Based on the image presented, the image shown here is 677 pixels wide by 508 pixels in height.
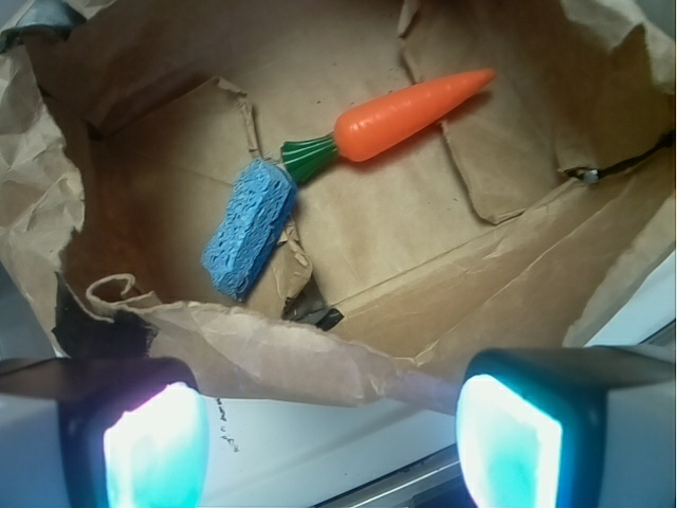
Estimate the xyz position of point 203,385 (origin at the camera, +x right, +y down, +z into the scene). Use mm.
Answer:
(-33, 35, 97)

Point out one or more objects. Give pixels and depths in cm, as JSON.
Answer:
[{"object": "blue sponge", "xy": [250, 228], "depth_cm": 17.2}, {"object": "bag", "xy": [317, 355], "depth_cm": 8.1}, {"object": "carrot", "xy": [407, 113], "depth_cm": 18.2}]

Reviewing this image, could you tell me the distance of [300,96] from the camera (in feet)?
0.681

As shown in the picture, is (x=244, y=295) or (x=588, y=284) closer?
(x=588, y=284)

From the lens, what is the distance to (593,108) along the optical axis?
158mm

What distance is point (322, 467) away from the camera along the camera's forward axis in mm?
193

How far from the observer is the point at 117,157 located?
0.673 ft

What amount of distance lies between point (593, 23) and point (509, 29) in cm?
9.7

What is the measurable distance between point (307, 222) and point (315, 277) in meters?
0.032

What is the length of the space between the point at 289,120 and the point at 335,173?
0.142ft

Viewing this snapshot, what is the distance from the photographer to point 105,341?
0.277 ft

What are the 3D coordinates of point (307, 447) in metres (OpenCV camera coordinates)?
(-0.008, 0.107, 0.195)

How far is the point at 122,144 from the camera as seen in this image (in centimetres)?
20.5

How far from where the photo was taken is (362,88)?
206mm

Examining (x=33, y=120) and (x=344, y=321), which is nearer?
(x=33, y=120)

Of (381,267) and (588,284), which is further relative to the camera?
(381,267)

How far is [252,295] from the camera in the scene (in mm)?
187

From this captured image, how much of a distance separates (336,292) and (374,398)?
11.9 centimetres
